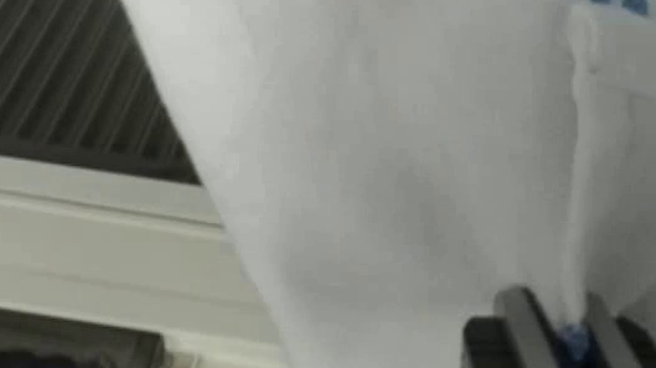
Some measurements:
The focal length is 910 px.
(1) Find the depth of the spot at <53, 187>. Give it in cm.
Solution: about 31.0cm
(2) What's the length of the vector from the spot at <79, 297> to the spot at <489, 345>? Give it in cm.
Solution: about 16.9cm
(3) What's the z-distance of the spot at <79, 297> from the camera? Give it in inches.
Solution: about 11.2in
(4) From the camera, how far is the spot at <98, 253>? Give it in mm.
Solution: about 295mm
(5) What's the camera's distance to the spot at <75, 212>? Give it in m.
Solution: about 0.304m
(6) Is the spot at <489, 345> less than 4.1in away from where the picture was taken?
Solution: no
